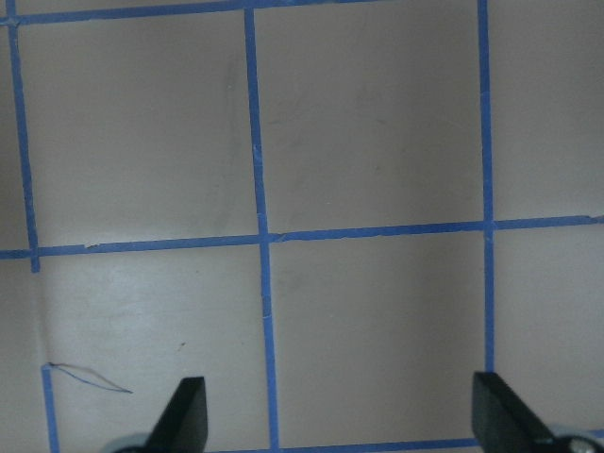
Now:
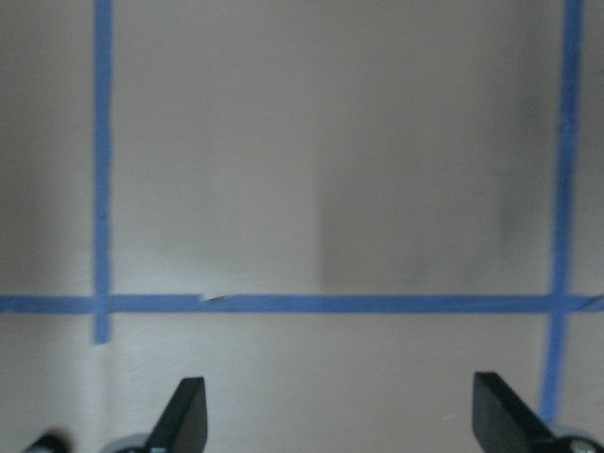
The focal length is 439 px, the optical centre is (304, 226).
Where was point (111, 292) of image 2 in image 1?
[38, 246]
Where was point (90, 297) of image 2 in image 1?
[27, 249]
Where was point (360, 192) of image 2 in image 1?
[161, 187]
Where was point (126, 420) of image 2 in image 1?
[52, 312]
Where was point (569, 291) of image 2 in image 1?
[271, 231]
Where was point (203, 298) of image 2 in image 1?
[85, 246]
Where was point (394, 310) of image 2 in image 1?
[184, 247]
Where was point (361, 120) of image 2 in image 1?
[157, 150]
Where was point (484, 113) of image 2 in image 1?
[219, 144]
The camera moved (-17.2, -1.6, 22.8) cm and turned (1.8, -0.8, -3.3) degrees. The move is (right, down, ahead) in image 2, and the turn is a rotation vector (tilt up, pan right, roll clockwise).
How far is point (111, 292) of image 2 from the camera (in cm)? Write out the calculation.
In image 1: (38, 246)
Lens distortion: small
Corrected for the turn = (38, 246) rotated by (-1.8, 0.8, 3.3) degrees = (45, 245)
Parallax in x = 45 - 111 = -66 px
Pixels from centre = 45 - 304 = -259 px
Depth = (focal length * move right - pixels from centre * move ahead) / parallax = (439 * (-17.2) - (-259) * 22.8) / (-66) = (-7550.8 - (-5905.2)) / (-66) = -1645.6 / (-66) = 24.9 cm
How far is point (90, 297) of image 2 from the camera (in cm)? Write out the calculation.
In image 1: (27, 249)
Lens distortion: small
Corrected for the turn = (27, 249) rotated by (-1.8, 0.8, 3.3) degrees = (34, 247)
Parallax in x = 34 - 90 = -56 px
Pixels from centre = 34 - 304 = -270 px
Depth = (focal length * move right - pixels from centre * move ahead) / parallax = (439 * (-17.2) - (-270) * 22.8) / (-56) = (-7550.8 - (-6156)) / (-56) = -1394.8 / (-56) = 24.9 cm
